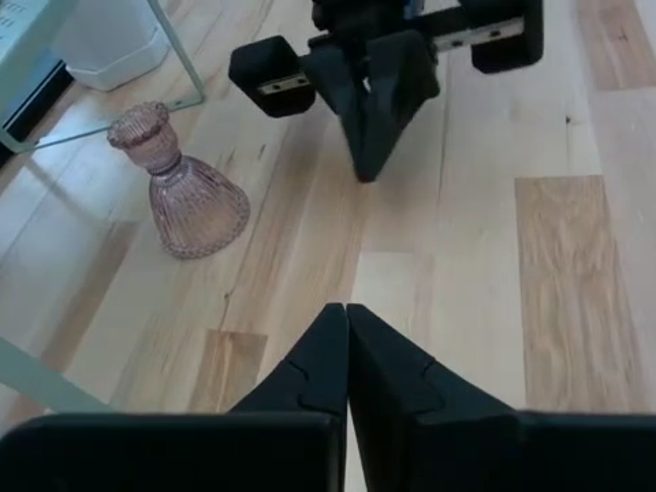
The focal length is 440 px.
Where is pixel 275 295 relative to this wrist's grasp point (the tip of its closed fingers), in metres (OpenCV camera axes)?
(-0.038, 0.011, 0.169)

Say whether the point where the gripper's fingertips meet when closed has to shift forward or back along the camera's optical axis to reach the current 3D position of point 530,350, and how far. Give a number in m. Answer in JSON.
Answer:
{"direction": "forward", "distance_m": 0.111}

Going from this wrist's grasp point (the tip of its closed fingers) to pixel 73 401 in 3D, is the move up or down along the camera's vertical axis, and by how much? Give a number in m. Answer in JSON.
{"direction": "down", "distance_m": 0.054}

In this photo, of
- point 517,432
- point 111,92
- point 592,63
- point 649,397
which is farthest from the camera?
point 111,92

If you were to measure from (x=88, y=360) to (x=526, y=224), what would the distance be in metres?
0.290

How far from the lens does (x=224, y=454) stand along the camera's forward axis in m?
0.035

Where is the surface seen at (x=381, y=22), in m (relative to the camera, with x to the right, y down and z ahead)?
(0.032, -0.133, 0.265)

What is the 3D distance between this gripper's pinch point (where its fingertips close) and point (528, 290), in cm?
16.5

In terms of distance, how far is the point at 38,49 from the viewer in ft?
0.736

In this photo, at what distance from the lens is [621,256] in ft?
0.783

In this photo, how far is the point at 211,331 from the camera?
273 mm

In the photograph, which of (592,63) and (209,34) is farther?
(209,34)

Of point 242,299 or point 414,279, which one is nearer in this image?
point 414,279

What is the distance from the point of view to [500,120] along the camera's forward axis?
1.053 feet

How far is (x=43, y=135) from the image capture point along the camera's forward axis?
487 millimetres

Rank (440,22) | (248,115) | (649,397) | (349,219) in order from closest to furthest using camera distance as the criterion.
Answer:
(649,397), (440,22), (349,219), (248,115)

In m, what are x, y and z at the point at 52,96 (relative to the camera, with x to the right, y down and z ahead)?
(-0.342, -0.186, 0.531)

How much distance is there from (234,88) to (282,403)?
431mm

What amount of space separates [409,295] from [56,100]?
519 mm

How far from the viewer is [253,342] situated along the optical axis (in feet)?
0.858

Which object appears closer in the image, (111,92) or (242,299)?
(242,299)

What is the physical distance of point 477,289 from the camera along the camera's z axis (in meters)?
0.248

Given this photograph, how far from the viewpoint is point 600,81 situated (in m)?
0.321

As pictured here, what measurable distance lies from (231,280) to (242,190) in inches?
3.05

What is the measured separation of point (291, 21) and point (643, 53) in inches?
13.33

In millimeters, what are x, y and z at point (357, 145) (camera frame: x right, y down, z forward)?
(17, -60, 266)

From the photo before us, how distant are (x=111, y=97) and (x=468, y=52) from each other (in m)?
0.388
